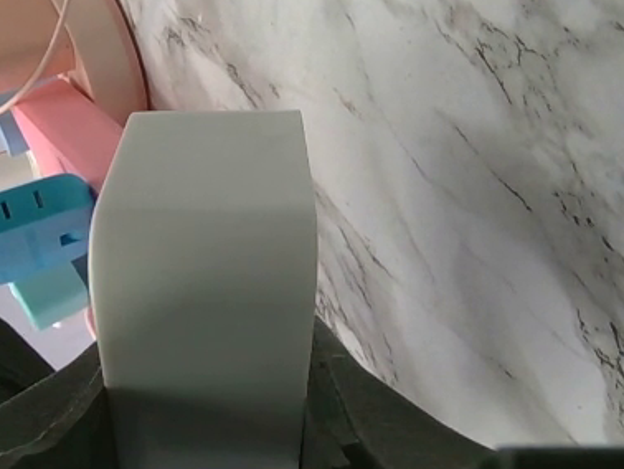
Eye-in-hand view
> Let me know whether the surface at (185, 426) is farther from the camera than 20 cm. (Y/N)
N.
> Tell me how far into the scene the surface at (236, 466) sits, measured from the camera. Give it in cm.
10.7 cm.
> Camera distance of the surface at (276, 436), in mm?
104 mm.
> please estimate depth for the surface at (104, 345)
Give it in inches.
3.6 in.
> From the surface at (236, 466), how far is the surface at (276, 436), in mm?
10 mm.
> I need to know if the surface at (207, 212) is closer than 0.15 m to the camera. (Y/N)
Y.
